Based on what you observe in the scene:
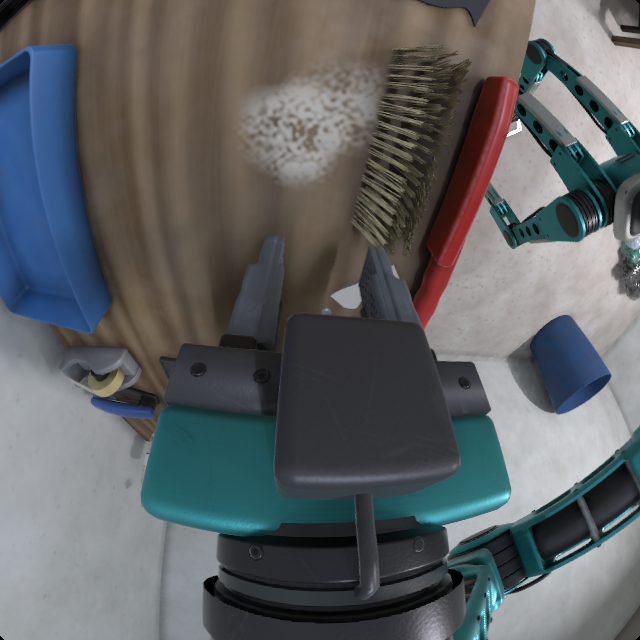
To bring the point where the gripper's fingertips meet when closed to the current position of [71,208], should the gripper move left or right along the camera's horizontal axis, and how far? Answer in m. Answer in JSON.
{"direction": "left", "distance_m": 0.229}

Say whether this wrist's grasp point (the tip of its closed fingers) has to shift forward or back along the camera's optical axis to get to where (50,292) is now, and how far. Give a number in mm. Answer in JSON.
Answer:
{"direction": "forward", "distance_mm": 92}

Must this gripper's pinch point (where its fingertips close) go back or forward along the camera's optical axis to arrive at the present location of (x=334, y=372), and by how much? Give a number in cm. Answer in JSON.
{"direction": "back", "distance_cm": 10.8}

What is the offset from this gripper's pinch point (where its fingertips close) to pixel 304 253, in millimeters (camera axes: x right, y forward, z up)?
(-16, 82, 25)

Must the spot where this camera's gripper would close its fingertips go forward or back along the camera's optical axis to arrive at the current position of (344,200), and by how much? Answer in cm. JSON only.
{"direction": "forward", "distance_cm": 4.6}

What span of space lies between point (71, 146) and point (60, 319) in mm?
210

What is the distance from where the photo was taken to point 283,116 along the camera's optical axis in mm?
152

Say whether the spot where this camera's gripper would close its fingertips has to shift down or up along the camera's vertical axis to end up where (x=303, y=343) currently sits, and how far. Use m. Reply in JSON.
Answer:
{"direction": "down", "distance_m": 0.038}

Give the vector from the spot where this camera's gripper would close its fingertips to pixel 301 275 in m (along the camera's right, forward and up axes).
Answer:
(-0.020, 0.099, 0.008)

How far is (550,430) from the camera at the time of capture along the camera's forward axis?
1294mm

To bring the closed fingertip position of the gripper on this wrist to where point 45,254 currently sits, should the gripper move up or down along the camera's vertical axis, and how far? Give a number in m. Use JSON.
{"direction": "up", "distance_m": 0.048}

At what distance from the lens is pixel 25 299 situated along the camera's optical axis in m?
0.225

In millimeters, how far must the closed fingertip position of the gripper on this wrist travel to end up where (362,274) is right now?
24

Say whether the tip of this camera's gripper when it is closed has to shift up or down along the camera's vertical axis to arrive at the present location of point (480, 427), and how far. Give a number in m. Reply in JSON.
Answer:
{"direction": "down", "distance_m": 0.064}

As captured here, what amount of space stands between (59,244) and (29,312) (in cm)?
18.5

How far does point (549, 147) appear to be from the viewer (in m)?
0.308

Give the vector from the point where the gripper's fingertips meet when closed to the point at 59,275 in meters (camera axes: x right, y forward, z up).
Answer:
(-0.338, 0.076, 0.023)

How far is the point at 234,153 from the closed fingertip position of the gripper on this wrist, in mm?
114

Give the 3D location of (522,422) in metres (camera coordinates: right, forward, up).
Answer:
(1.319, 1.332, -0.668)

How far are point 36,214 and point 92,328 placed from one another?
158 millimetres
